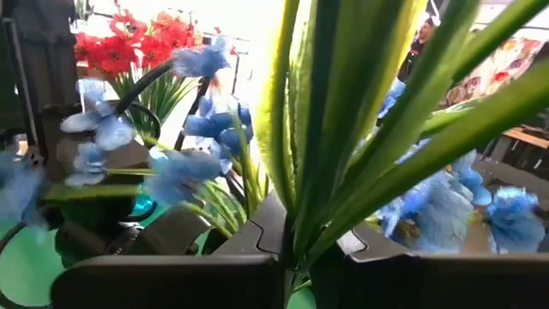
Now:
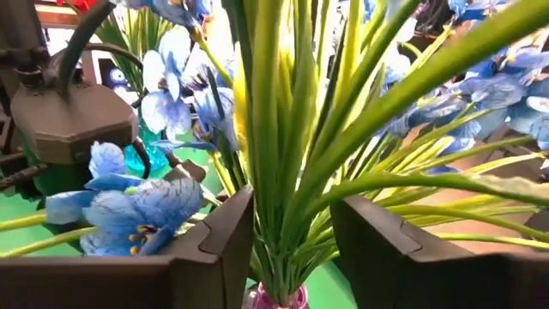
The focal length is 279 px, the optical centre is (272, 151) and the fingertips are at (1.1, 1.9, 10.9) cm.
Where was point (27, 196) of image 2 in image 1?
[51, 228]
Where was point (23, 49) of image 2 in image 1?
[64, 105]
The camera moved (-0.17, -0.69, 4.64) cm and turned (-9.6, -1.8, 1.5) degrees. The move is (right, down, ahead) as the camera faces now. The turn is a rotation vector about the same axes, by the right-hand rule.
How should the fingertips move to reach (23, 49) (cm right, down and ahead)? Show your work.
Match in image 1: (64, 105)
Lens distortion: small
Corrected for the turn = (64, 105) rotated by (9.6, 1.8, -1.5) degrees = (67, 62)
Disparity in x = 67 - 23 = 44 px
Pixels from centre = 67 - 272 = -205 px
Depth = (focal length * move right - pixels from centre * move ahead) / disparity = (279 * (-0.17) - (-205) * 4.64) / 44 = (-47.43 - (-951.2)) / 44 = 903.77 / 44 = 20.5 cm
Right of the camera: about -18.5 cm
Down from the camera: about -7.6 cm
Offset = (right, down, depth) - fingertips = (-18.5, -7.6, 20.5) - (1.1, 1.9, 10.9) = (-19.6, -9.5, 9.6) cm
Is that point where the fingertips would close? no
